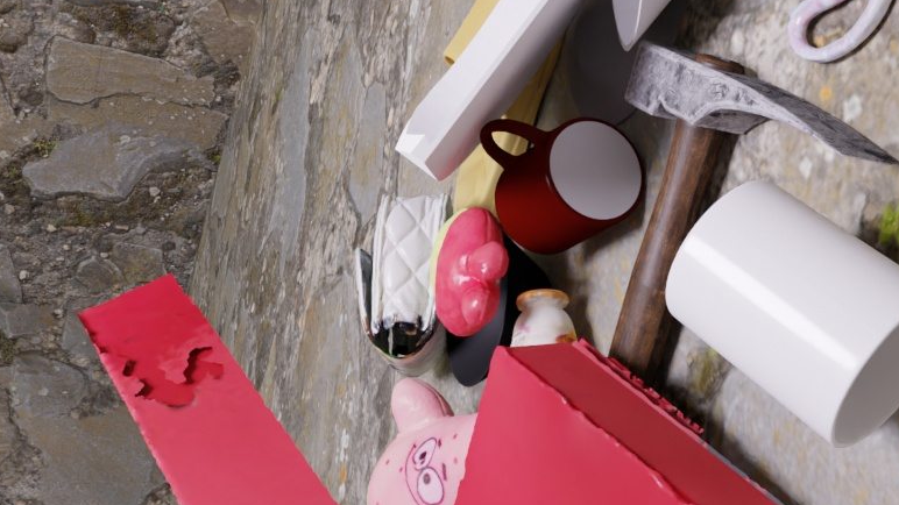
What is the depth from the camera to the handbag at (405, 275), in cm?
90.9
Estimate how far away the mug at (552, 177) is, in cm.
71.4
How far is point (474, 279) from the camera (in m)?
0.726
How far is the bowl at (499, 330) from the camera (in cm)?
80.6
